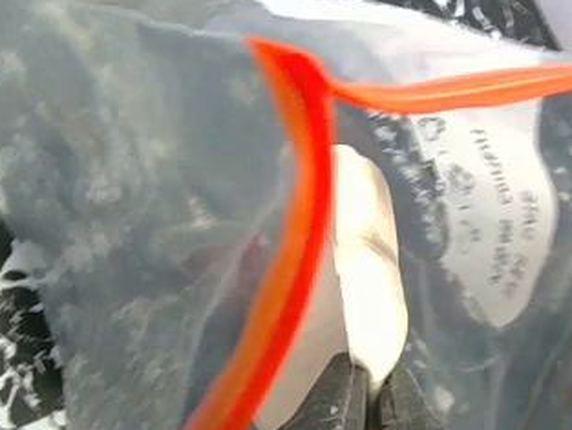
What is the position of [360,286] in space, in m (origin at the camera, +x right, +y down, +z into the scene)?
(0.013, 0.012, 0.136)

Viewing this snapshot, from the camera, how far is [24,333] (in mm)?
320

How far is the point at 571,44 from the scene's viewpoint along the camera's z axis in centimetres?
67.4

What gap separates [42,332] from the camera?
325 mm

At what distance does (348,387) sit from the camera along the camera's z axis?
0.12 meters

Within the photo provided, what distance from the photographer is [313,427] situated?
0.10 meters

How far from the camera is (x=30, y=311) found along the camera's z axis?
1.061ft

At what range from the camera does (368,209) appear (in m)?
0.14

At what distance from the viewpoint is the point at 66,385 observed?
32.3 centimetres

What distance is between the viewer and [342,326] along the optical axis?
13.5cm
